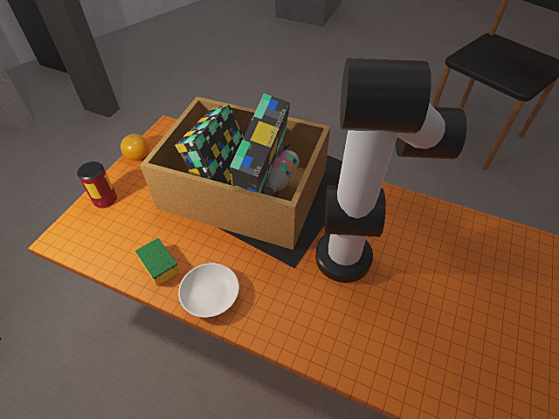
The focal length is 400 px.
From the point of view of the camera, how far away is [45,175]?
2.117 m

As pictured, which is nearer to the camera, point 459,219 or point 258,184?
point 258,184

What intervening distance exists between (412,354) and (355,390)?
149 mm

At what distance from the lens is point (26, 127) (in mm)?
2342

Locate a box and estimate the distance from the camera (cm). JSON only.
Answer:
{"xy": [211, 145], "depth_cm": 99.7}

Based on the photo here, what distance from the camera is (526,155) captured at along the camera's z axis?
7.215 ft

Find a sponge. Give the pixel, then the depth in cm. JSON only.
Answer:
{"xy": [157, 261], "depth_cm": 96.8}

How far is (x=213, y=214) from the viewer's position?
103.8 cm

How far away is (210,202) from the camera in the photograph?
100.3 cm

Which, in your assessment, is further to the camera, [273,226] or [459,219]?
[459,219]

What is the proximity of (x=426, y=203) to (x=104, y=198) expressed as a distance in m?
0.889

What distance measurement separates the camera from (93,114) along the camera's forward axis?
2443 millimetres

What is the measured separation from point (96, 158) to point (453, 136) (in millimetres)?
1942

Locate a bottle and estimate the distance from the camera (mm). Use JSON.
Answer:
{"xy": [281, 172], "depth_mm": 1025}

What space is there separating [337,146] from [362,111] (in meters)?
1.701

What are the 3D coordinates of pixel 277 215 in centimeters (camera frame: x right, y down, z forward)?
(-0.5, 1.3, 94.5)

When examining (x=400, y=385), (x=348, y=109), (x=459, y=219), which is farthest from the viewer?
(x=459, y=219)

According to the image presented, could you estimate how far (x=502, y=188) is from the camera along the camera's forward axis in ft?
6.710

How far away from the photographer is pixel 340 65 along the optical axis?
9.130 ft

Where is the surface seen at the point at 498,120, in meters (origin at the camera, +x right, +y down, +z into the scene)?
(1.295, -0.525, 2.391)
